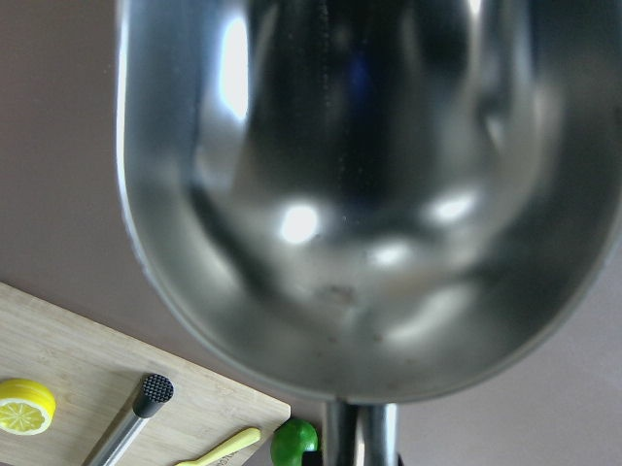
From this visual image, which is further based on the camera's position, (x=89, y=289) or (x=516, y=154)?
(x=89, y=289)

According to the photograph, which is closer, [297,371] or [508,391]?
[297,371]

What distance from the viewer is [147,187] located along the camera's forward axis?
0.17m

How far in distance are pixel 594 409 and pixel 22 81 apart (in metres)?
0.70

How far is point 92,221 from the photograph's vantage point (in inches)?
15.22

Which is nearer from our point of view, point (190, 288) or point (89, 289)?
point (190, 288)

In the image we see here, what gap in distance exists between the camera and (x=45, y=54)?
1.045 feet

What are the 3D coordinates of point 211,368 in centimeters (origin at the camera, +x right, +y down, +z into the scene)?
(-10.7, 14.6, 47.9)

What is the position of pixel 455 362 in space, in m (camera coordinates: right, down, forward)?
(0.045, 0.041, 0.141)

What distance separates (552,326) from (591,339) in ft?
1.33

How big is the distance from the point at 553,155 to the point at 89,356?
436mm

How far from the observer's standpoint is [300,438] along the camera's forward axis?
496mm

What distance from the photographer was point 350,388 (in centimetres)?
11.8

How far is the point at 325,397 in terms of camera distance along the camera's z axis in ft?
0.38

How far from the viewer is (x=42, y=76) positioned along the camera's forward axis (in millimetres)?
326

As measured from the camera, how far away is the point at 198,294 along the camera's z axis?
0.15 m

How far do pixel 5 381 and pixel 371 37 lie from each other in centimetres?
48.4

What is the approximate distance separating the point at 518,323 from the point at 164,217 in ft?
0.44

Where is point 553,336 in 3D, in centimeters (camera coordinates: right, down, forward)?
(26.6, 11.6, 49.4)

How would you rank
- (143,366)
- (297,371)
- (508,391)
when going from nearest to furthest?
(297,371) → (143,366) → (508,391)

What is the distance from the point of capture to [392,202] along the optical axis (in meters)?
0.17

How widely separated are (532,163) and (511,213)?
22mm

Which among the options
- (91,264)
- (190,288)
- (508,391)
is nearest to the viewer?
(190,288)
